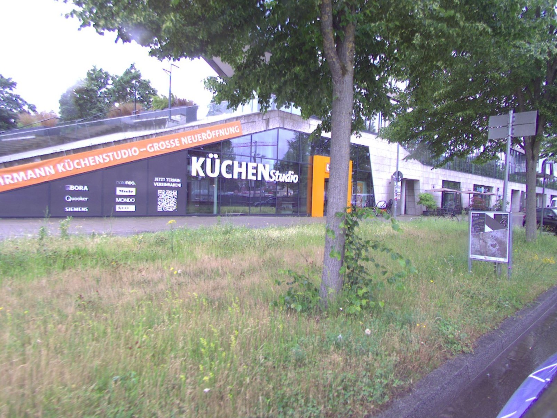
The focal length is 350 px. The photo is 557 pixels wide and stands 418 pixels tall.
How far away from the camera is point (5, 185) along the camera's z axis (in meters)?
12.7

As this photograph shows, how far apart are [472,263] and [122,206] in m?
14.0

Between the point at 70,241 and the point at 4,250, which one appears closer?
the point at 4,250

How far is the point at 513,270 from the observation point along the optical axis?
20.7 ft

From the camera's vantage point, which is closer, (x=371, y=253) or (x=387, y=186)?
(x=371, y=253)

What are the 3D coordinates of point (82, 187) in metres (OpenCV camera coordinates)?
(-8.40, -0.90, 14.42)

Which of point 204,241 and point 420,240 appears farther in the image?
point 420,240

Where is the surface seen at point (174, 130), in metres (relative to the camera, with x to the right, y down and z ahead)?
(-5.19, -3.73, 16.90)

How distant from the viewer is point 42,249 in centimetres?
571

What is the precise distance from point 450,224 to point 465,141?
343cm

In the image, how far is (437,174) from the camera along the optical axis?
3727 centimetres

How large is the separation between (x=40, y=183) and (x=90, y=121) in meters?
3.30

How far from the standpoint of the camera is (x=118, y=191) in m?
15.4

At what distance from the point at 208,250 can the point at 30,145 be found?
11.2m

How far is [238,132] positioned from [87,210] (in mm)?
8745

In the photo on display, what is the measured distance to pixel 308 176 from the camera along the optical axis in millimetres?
23784

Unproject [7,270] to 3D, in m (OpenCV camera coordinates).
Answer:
(-3.98, 0.87, 4.91)

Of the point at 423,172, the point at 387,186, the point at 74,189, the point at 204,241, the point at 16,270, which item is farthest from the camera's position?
the point at 423,172

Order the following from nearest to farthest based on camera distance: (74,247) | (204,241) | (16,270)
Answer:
1. (16,270)
2. (74,247)
3. (204,241)

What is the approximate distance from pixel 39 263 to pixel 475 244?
24.6 ft

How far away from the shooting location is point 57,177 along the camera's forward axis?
1381 cm

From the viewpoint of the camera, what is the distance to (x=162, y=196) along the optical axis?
1670 cm

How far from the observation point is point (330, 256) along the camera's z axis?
7.06 metres
